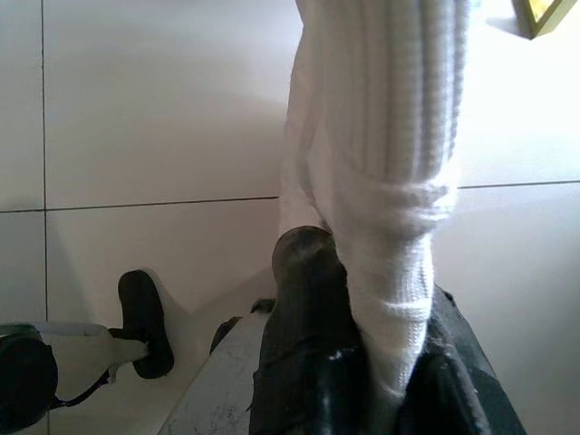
(1) From this vantage point, how far off is point (531,31)? Answer in a sentence.
Solution: It's 23.8 inches away.
(2) Work out which of point (538,193) and point (104,350) is closer to the camera. Tell me briefly.
Solution: point (104,350)
(3) Distance of point (44,337) from the lens? Tell me briefly.
Solution: Approximately 13.5 inches.
(4) How far is point (129,350) from point (531,31)? Tell me briefly.
Solution: About 31.8 inches apart.
(5) Estimate, in the real 3D scene, the distance from point (44,337) to point (104,350). Tell me briefly.
Solution: 4.0 inches
(6) What's the z-distance of point (129,350) from the camera? Answer in a sentence.
Solution: It's about 20.2 inches away.
(7) Distance of point (61,275) from the lens? Tell me briefly.
Solution: 24.1 inches or so.
